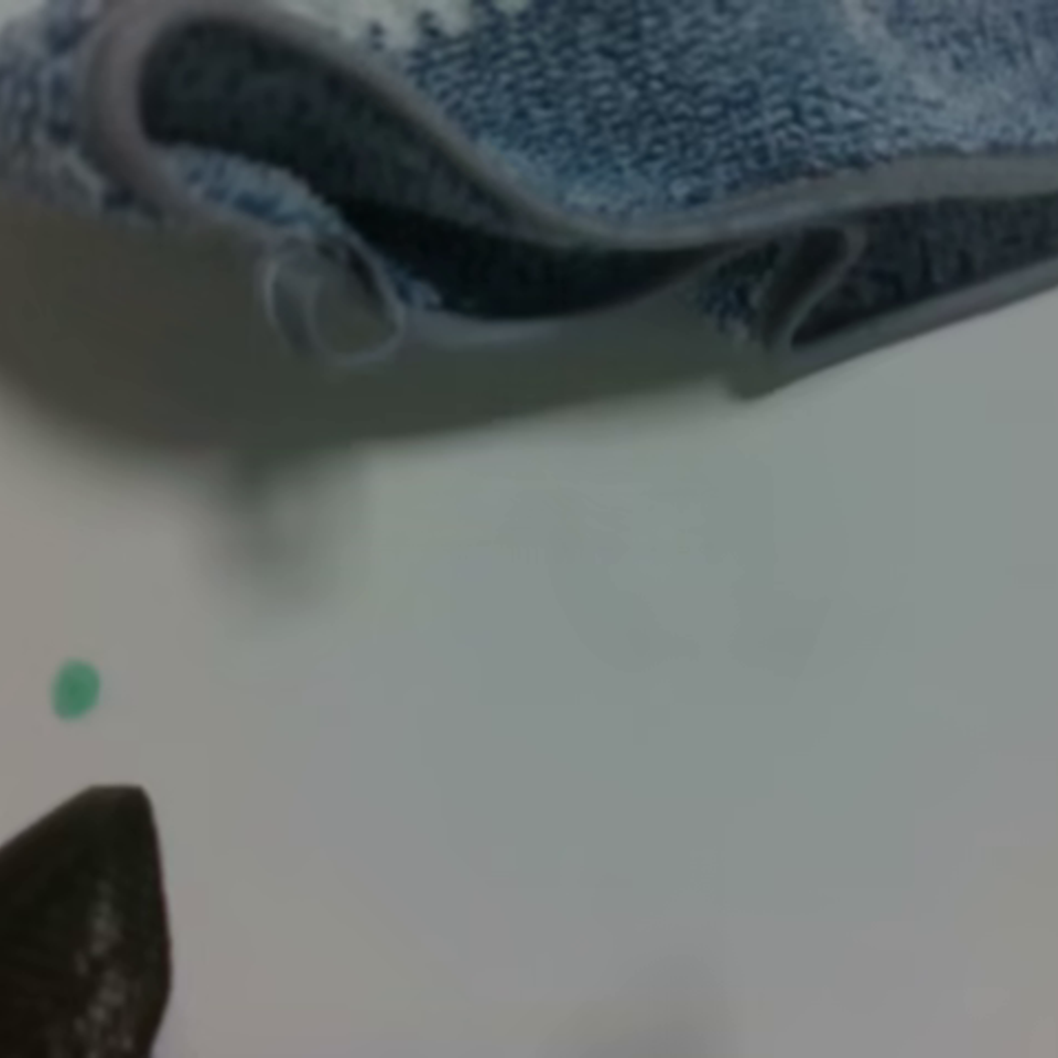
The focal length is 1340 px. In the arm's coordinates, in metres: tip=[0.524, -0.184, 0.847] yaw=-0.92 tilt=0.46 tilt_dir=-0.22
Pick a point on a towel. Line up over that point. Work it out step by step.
Towel: pixel (856, 175)
Going straight down, the gripper lands at: (411, 660)
Gap right in the picture ≈ 0.051 m
Gap up in the picture ≈ 0.072 m
Picture right, in the arm's axes = (cos(yaw), sin(yaw)) = (cos(-0.92), sin(-0.92)) = (0.606, -0.796)
Picture up, in the arm's axes = (-sin(yaw), cos(yaw)) = (0.796, 0.606)
Move = gap right × picture right + gap up × picture up = 0.051 × (0.606, -0.796) + 0.072 × (0.796, 0.606) = (0.088, 0.003) m
Target = tip + move = (0.524, -0.184) + (0.088, 0.003) = (0.612, -0.181) m
Length of the move = √(0.088² + 0.003²) = 0.088 m
Lined up before the move (within 0.02 m)? 0.088 ≥ 0.02, so no
